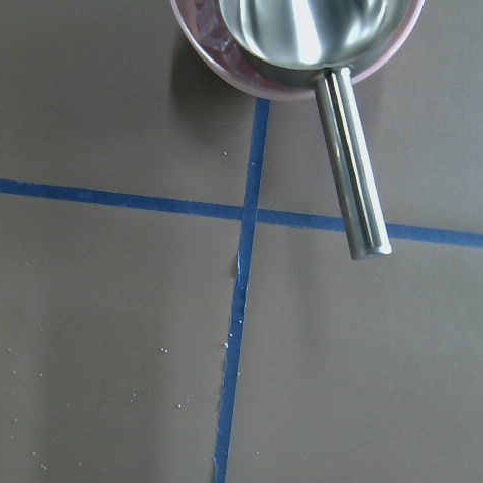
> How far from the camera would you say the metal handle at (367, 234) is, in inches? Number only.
8.7
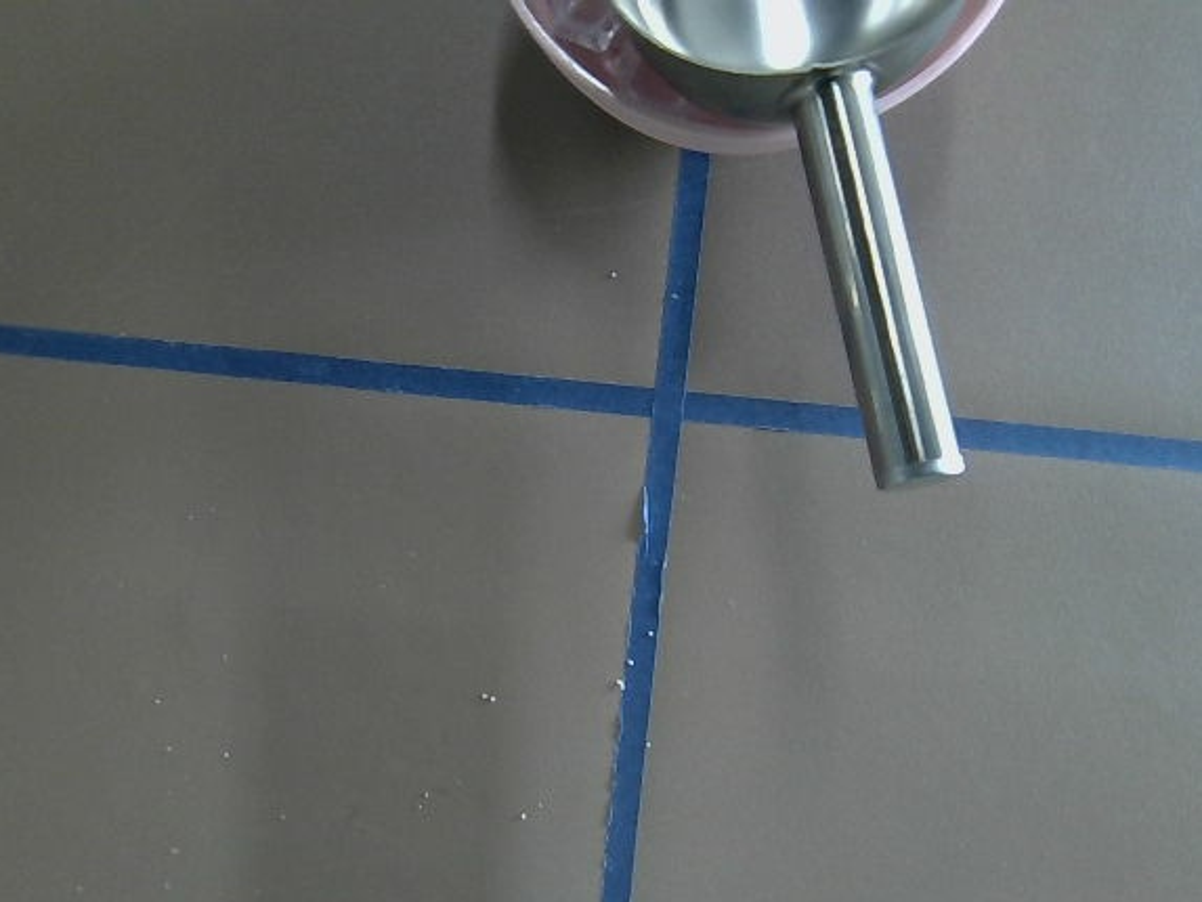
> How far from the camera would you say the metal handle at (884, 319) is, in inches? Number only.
8.4
